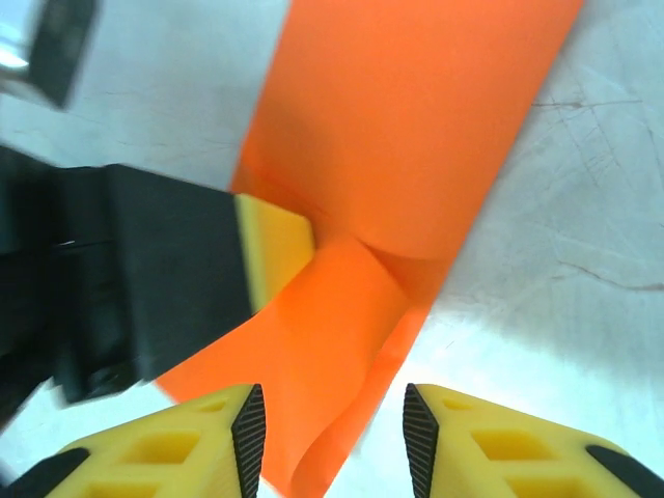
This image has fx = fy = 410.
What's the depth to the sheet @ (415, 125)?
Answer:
133 mm
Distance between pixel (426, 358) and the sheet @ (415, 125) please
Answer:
78 mm
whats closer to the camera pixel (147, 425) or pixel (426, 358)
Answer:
pixel (147, 425)
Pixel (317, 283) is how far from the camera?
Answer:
155 mm
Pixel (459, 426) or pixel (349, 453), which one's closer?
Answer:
pixel (459, 426)
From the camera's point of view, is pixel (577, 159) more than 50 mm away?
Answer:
yes
